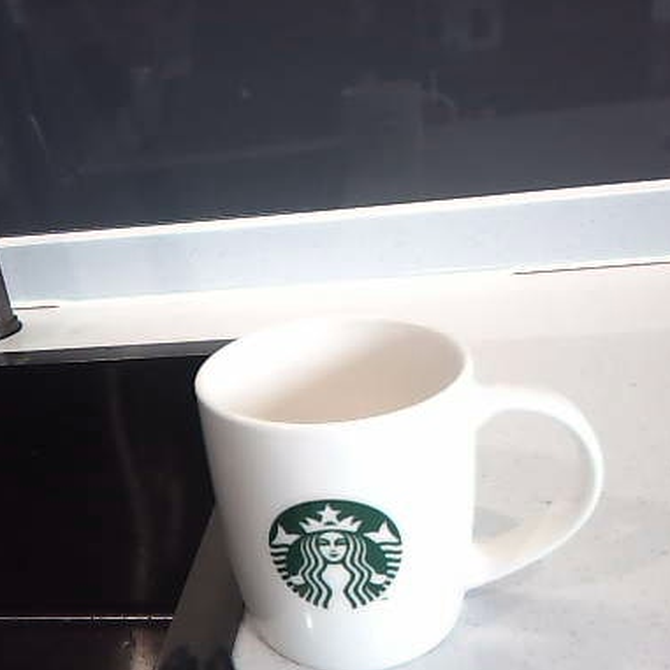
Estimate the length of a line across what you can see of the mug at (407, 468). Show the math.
Actual size ~ 10.6 cm
Endpoints: (370, 320), (448, 632)
Size in pixels = sqrt((448 - 370)**2 + (632 - 320)**2) = 322 px
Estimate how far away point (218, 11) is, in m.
0.561
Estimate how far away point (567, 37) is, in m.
0.544
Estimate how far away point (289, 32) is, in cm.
56.2
